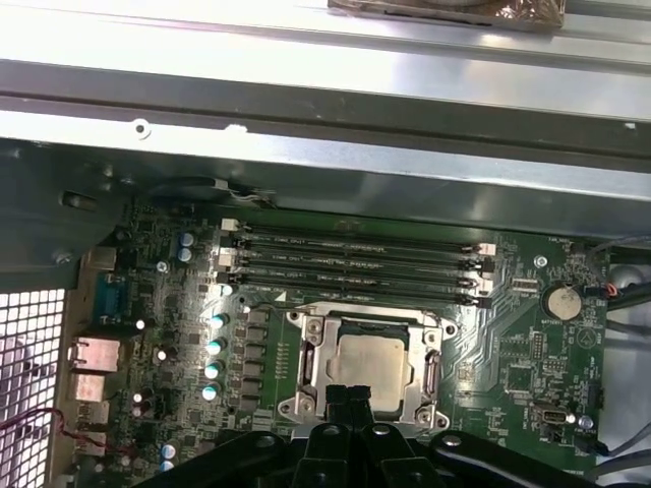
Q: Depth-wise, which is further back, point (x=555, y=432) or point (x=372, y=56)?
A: Point (x=372, y=56)
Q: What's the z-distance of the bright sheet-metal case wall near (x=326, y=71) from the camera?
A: 273 millimetres
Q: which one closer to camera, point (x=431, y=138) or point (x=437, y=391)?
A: Point (x=431, y=138)
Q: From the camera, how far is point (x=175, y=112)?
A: 96 millimetres
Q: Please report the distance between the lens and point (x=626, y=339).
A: 259 millimetres
